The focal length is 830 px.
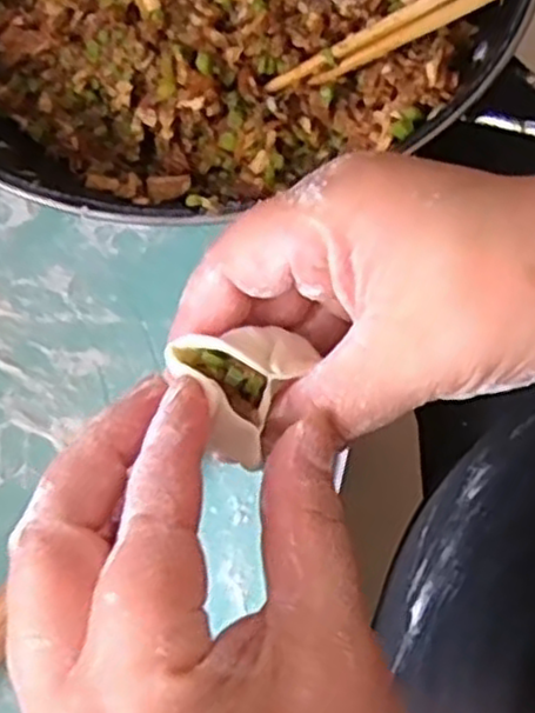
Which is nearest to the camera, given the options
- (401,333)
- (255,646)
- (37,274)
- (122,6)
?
(255,646)

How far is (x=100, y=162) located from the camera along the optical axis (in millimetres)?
395

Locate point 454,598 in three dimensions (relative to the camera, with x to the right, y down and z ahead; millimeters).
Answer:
(72, 91, 323)

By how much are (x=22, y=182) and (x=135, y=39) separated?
8.7 centimetres

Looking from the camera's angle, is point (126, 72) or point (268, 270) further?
point (126, 72)

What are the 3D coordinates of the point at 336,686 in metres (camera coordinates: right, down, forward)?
(0.014, 0.064, 0.172)

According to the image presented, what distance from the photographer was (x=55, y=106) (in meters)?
0.402

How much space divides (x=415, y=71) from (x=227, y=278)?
0.668 feet

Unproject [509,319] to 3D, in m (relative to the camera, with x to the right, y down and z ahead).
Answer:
(0.057, -0.009, 0.191)

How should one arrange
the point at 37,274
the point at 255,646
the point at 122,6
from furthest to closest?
the point at 37,274 > the point at 122,6 > the point at 255,646

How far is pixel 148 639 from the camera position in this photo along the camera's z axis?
0.163 metres

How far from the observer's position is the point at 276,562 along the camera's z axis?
0.187 metres

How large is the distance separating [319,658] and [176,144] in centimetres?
26.8

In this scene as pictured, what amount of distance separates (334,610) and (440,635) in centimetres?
14.7

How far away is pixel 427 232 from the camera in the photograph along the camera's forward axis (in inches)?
7.54

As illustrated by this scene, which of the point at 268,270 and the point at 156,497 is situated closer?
the point at 156,497

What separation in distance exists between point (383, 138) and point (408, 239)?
17.5 centimetres

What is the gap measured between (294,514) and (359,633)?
28mm

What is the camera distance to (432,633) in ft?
1.055

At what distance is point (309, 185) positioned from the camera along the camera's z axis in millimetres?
203

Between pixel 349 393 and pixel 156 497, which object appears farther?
pixel 349 393

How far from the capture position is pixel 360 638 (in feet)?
0.589

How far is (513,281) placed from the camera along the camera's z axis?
188 millimetres
